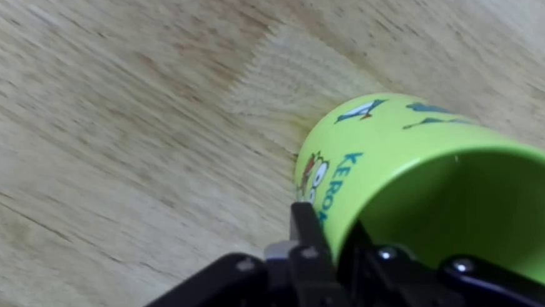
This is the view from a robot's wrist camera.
The point at (64, 113) vs the point at (376, 259): is the first one nearer the camera?
No
The point at (356, 165) vs the point at (150, 243): is the first one nearer the camera?
Yes
For the log: distance between the point at (150, 243) and the point at (376, 259)? Give it in metres.
~0.144 m
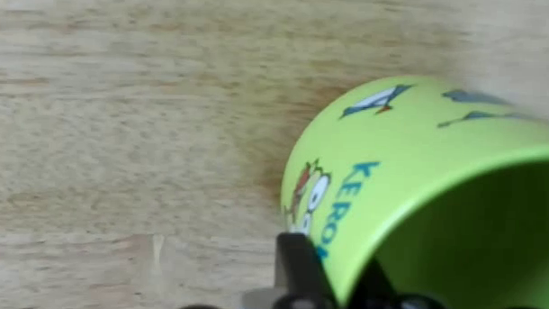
The point at (482, 155) vs the point at (315, 89): is the first one nearer the camera?
Yes
For the log: distance between the point at (78, 69) and the point at (383, 31)? Give it in metres.
~0.104 m
